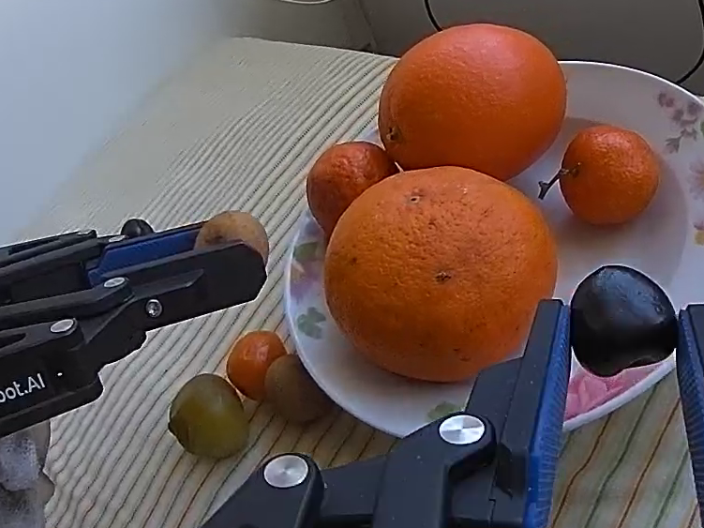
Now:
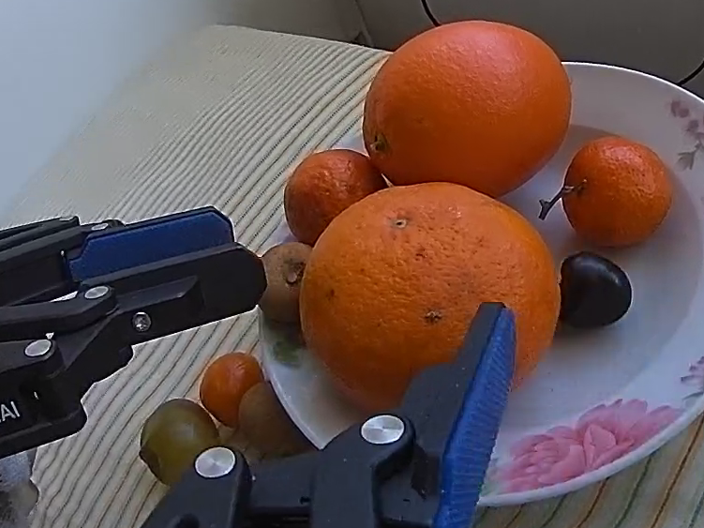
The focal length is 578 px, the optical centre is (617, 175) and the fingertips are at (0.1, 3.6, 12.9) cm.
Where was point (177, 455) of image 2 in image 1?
[207, 425]
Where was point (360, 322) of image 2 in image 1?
[379, 283]
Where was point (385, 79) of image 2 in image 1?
[398, 77]
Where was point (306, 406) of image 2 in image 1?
[328, 370]
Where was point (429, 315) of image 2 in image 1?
[440, 275]
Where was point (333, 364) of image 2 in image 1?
[353, 328]
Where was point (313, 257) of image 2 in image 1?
[337, 232]
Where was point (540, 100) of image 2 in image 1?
[538, 94]
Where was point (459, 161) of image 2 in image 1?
[467, 148]
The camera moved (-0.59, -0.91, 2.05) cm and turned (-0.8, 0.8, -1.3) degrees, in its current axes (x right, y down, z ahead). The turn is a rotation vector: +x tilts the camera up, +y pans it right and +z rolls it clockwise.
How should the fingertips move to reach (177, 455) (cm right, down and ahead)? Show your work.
In image 1: (207, 425)
Lens distortion: too large to triangulate
Depth: about 13.2 cm
Right of the camera: about -14.6 cm
Down from the camera: about 9.2 cm
Offset = (right, down, depth) - fingertips = (-14.6, 9.2, 13.2) - (0.1, 3.6, 12.9) = (-14.7, 5.6, 0.3) cm
Would the fingertips close on that exact spot? no
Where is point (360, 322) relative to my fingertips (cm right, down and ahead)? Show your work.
In image 1: (379, 283)
Lens distortion: too large to triangulate
Depth: about 12.5 cm
Right of the camera: about -6.1 cm
Down from the camera: about 3.5 cm
Offset = (right, down, depth) - fingertips = (-6.1, 3.5, 12.5) - (0.1, 3.6, 12.9) = (-6.2, -0.1, -0.4) cm
Would the fingertips close on that exact spot? no
